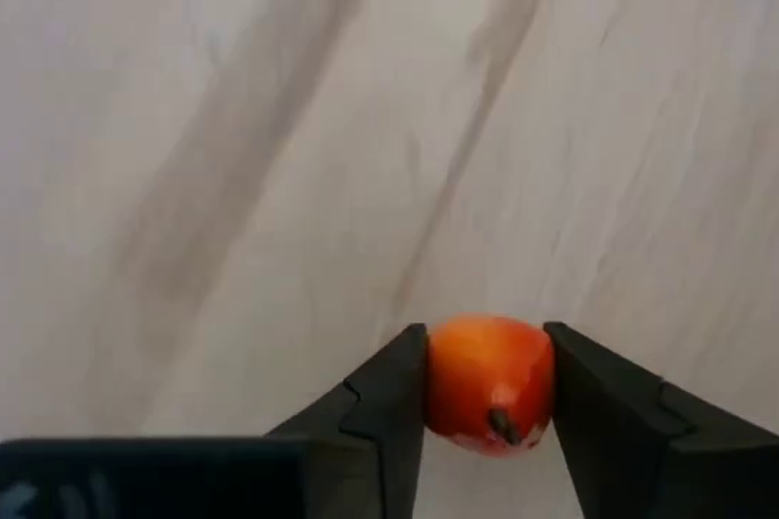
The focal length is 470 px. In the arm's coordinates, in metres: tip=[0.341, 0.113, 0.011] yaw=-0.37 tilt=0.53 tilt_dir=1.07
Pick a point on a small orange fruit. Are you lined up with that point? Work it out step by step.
Small orange fruit: pixel (491, 382)
Where the gripper would land: (483, 342)
Gap right in the picture ≈ -0.002 m
Gap up in the picture ≈ -0.007 m
Picture right, in the arm's axes = (cos(yaw), sin(yaw)) = (cos(-0.37), sin(-0.37)) = (0.932, -0.362)
Picture up, in the arm's axes = (-sin(yaw), cos(yaw)) = (0.362, 0.932)
Move = gap right × picture right + gap up × picture up = -0.002 × (0.932, -0.362) + (-0.007) × (0.362, 0.932) = (-0.004, -0.006) m
Target = tip + move = (0.341, 0.113) + (-0.004, -0.006) = (0.337, 0.107) m
Distance to move = √((-0.004)² + (-0.006)²) = 0.007 m
Lined up (within 0.02 m)? 0.007 < 0.02, so yes
